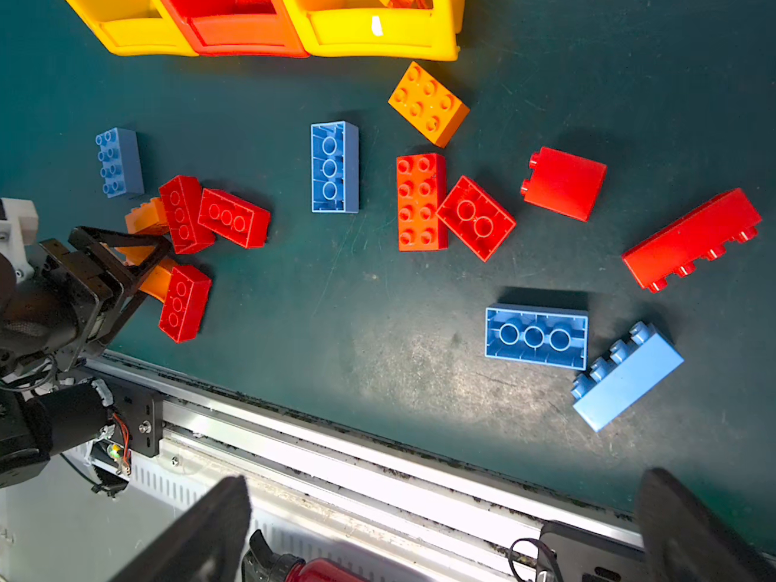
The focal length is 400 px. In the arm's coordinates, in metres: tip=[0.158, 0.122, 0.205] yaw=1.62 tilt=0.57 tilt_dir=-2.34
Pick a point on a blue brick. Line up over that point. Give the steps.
Blue brick: at (621, 378)
Going straight down, the gripper lands at: (532, 339)
Offset right in the image: about 0.050 m
Offset up in the image: about -0.015 m
Image right, in the arm's axes = (cos(yaw), sin(yaw)) = (cos(1.62), sin(1.62)) = (-0.049, 0.999)
Image up, in the arm's axes = (-sin(yaw), cos(yaw)) = (-0.999, -0.049)
Move = offset right * image right + offset up * image up = 0.050 * (-0.049, 0.999) + (-0.015) * (-0.999, -0.049) = (0.013, 0.051) m
Goal = tip + move = (0.158, 0.122) + (0.013, 0.051) = (0.171, 0.173) m
Distance to move = sqrt(0.013^2 + 0.051^2) = 0.053 m
Lined up before moving (within 0.02 m)? 0.053 >= 0.02, so no
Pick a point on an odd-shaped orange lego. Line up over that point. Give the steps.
Odd-shaped orange lego: at (424, 101)
Going straight down, the gripper lands at: (532, 339)
Offset right in the image: about -0.076 m
Offset up in the image: about 0.149 m
Image right, in the arm's axes = (cos(yaw), sin(yaw)) = (cos(1.62), sin(1.62)) = (-0.049, 0.999)
Image up, in the arm's axes = (-sin(yaw), cos(yaw)) = (-0.999, -0.049)
Move = offset right * image right + offset up * image up = -0.076 * (-0.049, 0.999) + 0.149 * (-0.999, -0.049) = (-0.145, -0.083) m
Goal = tip + move = (0.158, 0.122) + (-0.145, -0.083) = (0.013, 0.039) m
Distance to move = sqrt((-0.145)^2 + (-0.083)^2) = 0.167 m
Lined up before moving (within 0.02 m)? 0.167 >= 0.02, so no
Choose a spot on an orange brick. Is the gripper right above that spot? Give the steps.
Orange brick: at (145, 221)
Going straight down, the gripper lands at: (532, 339)
Offset right in the image: about -0.365 m
Offset up in the image: about 0.078 m
Image right, in the arm's axes = (cos(yaw), sin(yaw)) = (cos(1.62), sin(1.62)) = (-0.049, 0.999)
Image up, in the arm's axes = (-sin(yaw), cos(yaw)) = (-0.999, -0.049)
Move = offset right * image right + offset up * image up = -0.365 * (-0.049, 0.999) + 0.078 * (-0.999, -0.049) = (-0.060, -0.368) m
Goal = tip + move = (0.158, 0.122) + (-0.060, -0.368) = (0.098, -0.246) m
Distance to move = sqrt((-0.060)^2 + (-0.368)^2) = 0.373 m
Lined up (within 0.02 m)? 0.373 >= 0.02, so no
